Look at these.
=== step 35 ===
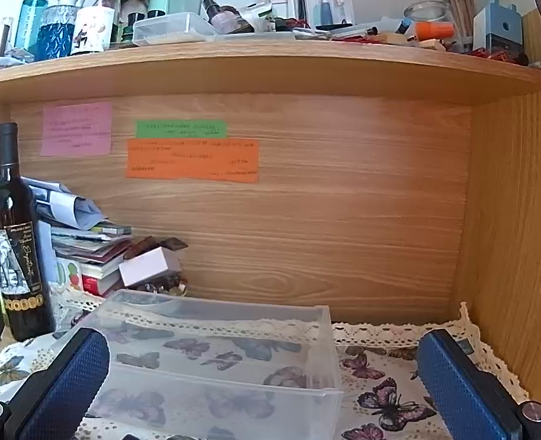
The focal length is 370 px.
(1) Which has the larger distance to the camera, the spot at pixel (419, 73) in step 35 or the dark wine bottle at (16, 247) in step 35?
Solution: That's the dark wine bottle at (16, 247) in step 35.
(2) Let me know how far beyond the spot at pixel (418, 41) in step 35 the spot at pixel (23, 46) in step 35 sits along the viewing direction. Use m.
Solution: 0.118 metres.
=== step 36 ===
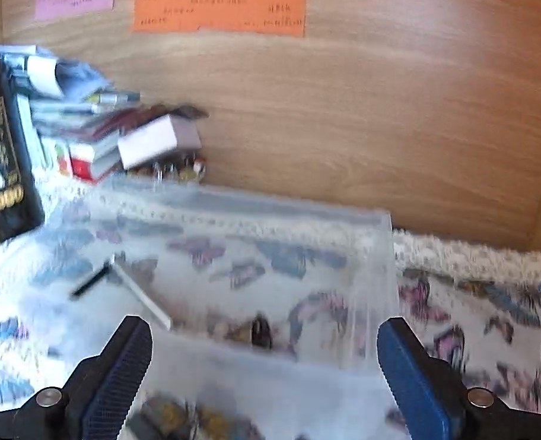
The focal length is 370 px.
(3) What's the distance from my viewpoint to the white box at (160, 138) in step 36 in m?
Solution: I'd estimate 0.370 metres.
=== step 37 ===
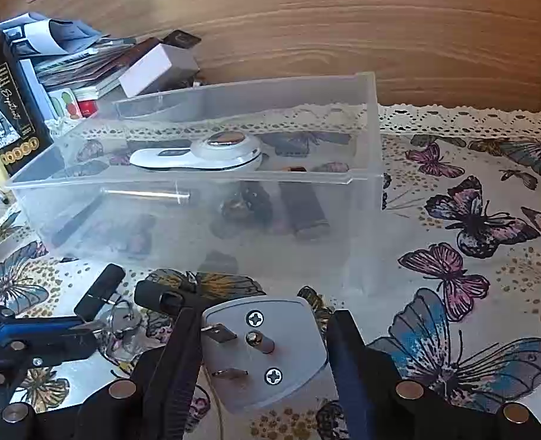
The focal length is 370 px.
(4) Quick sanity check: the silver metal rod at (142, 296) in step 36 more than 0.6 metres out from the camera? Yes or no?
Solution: No
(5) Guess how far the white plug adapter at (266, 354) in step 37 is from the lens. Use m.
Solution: The camera is 0.104 metres from the white plug adapter at (266, 354) in step 37.
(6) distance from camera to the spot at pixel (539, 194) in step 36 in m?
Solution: Roughly 0.358 metres from the viewpoint.
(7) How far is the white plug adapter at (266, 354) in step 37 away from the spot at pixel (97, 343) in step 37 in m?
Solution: Straight line: 0.120 metres.
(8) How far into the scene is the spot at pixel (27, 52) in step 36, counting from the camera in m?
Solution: Roughly 0.290 metres.
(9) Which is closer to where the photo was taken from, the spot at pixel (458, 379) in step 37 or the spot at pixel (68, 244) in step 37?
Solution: The closer one is the spot at pixel (458, 379) in step 37.
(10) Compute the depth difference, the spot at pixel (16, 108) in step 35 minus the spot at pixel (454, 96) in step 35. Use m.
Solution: by 0.113 metres
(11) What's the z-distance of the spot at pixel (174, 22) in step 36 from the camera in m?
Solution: 0.373 metres, roughly.
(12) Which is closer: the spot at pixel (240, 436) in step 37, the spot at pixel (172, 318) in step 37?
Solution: I'd say the spot at pixel (240, 436) in step 37.
